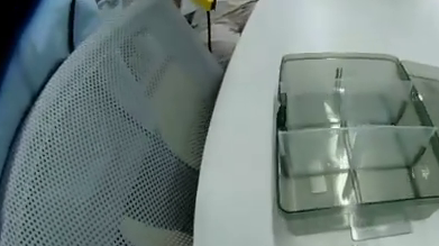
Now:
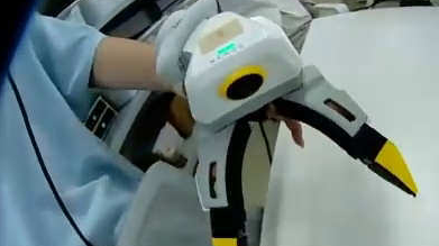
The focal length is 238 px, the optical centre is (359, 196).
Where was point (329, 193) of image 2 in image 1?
[293, 53]
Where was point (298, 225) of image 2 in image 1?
[262, 71]
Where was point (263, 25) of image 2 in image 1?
out of view
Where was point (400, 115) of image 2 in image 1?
[349, 23]
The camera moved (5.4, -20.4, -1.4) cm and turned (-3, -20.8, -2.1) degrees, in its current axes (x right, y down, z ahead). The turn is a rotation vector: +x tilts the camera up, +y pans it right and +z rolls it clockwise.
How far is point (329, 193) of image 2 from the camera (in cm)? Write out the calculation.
Same point in image 1: (293, 53)
Lens distortion: too large to triangulate
Depth by eye ≈ 28.6 cm
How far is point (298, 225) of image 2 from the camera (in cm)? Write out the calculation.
Same point in image 1: (262, 71)
Lens distortion: too large to triangulate
Depth by eye ≈ 27.6 cm
